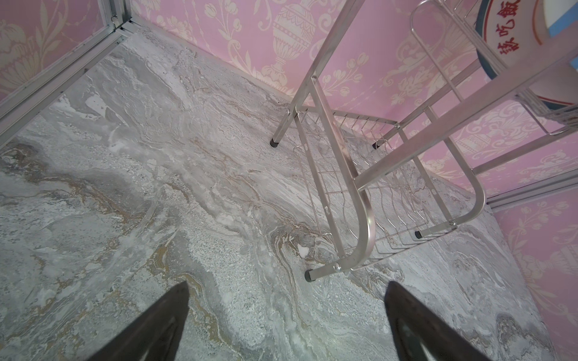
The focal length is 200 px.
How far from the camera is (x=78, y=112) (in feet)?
0.885

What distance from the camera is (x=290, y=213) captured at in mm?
344

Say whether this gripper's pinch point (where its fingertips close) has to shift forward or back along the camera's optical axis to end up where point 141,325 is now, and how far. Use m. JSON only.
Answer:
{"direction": "back", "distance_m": 0.027}

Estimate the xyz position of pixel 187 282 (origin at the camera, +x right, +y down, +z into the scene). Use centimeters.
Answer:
(-11.7, 11.6, 23.9)

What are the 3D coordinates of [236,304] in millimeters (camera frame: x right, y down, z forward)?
(-62, 147, 250)

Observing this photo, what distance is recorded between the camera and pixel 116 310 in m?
0.203

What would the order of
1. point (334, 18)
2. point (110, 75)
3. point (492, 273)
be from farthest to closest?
1. point (492, 273)
2. point (334, 18)
3. point (110, 75)

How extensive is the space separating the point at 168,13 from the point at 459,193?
91.6 cm

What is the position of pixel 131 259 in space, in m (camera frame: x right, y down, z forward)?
(-0.173, 0.086, 0.226)

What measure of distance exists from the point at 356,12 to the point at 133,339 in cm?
28.9

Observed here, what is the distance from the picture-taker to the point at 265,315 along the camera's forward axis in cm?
25.9

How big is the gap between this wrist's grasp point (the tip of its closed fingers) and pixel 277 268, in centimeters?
21.2

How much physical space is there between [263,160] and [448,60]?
1.373 ft

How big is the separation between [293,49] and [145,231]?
1.345 feet

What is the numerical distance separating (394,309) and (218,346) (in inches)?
8.69

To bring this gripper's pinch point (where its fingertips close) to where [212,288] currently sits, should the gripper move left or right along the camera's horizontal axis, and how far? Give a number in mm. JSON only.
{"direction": "left", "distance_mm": 90}

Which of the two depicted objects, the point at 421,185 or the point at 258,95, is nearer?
the point at 258,95

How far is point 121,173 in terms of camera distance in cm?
26.0

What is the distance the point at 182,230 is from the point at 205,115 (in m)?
0.192

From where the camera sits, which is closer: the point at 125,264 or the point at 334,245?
the point at 125,264

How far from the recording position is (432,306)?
1.277ft

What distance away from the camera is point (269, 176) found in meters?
0.360

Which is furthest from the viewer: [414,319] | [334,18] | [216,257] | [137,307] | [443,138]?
[334,18]

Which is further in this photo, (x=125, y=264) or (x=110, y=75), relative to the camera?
(x=110, y=75)

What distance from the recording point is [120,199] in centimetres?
24.7

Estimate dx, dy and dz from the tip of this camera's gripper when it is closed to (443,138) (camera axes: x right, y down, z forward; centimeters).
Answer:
(11.5, -7.7, 5.4)

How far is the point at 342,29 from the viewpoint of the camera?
0.748 ft
